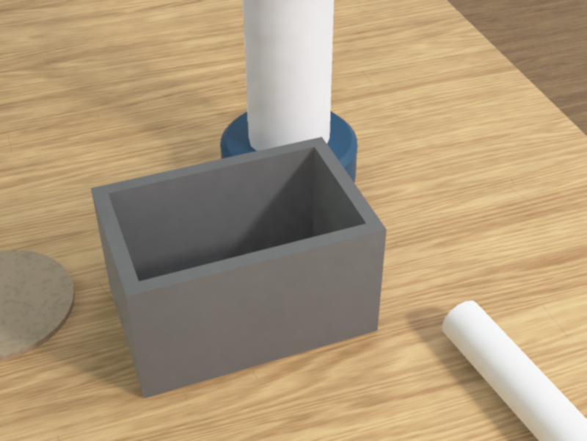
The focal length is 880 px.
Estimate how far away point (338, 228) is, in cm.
50.9
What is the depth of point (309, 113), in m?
0.558
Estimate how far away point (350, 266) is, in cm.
46.8
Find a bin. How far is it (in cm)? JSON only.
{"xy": [246, 289], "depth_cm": 45.0}
